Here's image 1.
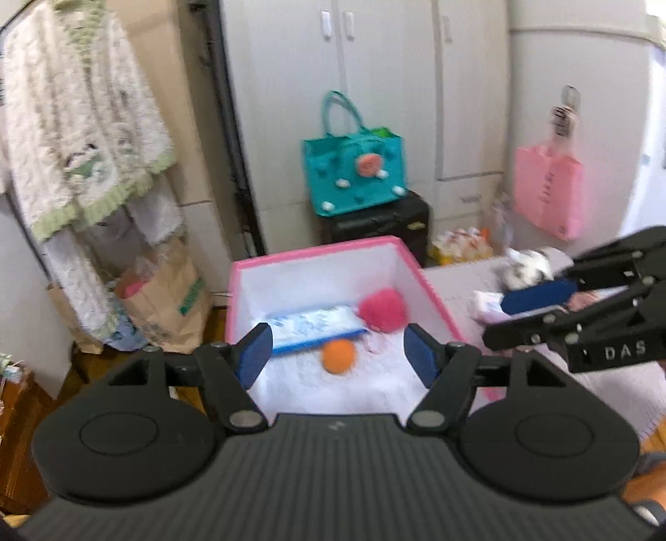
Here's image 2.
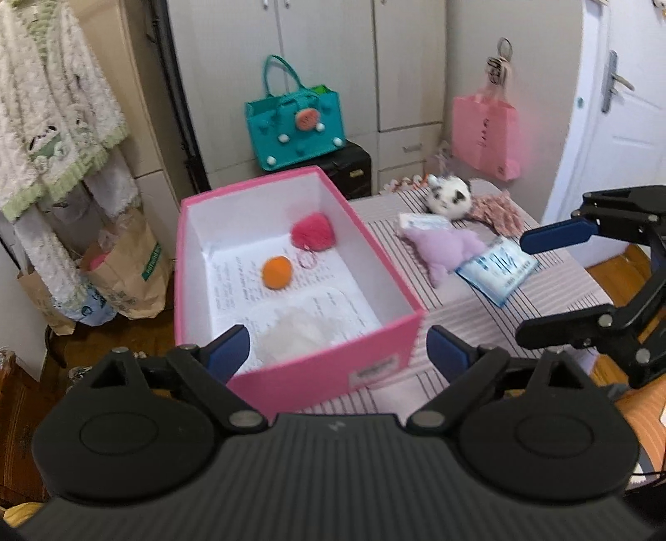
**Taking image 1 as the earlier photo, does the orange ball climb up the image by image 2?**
Yes.

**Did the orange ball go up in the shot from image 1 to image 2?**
Yes.

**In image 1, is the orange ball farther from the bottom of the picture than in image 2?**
No.

